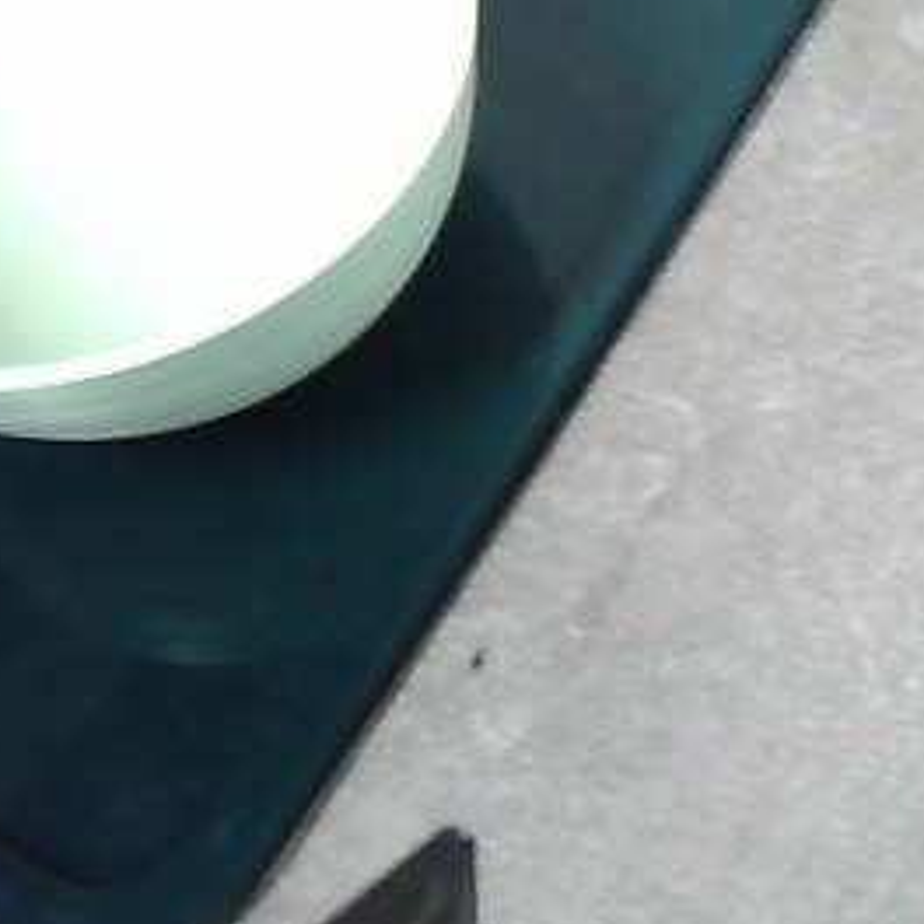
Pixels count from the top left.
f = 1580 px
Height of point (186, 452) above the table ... 0.0 cm
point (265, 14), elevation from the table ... 2.7 cm
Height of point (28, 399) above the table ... 5.7 cm
